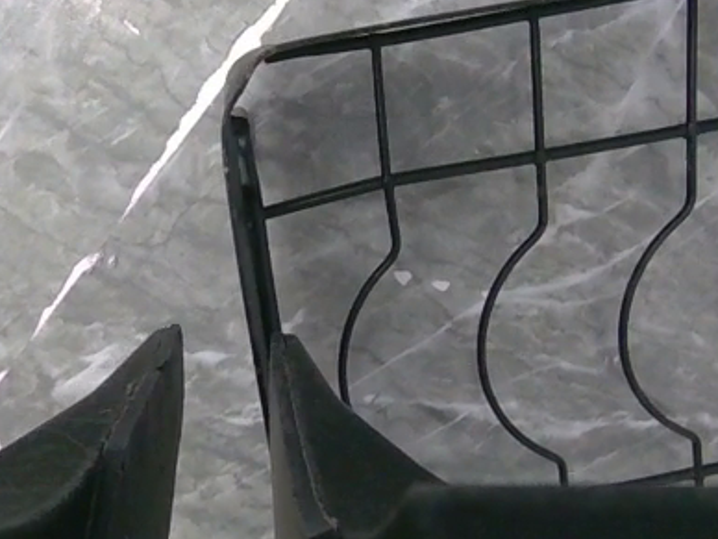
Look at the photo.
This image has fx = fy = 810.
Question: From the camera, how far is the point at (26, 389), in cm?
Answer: 20.7

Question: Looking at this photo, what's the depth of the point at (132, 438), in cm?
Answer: 8.9

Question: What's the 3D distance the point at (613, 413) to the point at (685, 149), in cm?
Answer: 7.6

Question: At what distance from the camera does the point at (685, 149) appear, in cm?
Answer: 22.3

